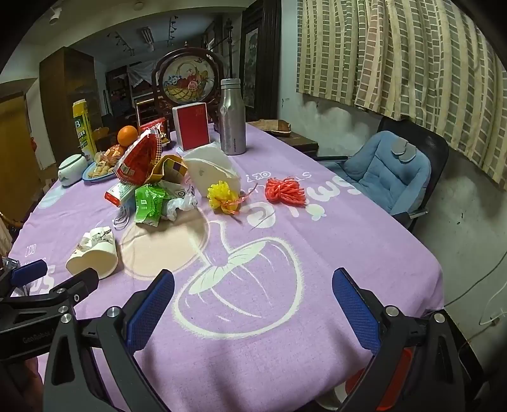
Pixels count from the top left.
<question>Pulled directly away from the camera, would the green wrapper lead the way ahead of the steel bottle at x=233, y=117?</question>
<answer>no</answer>
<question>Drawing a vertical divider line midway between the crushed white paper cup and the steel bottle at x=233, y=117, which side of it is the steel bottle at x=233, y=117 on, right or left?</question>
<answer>right</answer>
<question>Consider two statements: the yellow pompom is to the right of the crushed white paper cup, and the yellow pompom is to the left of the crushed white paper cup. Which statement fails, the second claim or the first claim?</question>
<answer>the second claim</answer>
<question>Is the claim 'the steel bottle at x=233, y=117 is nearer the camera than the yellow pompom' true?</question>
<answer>no</answer>
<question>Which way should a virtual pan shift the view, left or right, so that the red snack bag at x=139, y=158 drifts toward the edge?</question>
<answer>right</answer>
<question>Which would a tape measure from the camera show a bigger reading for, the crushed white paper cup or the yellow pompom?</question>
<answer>the yellow pompom</answer>
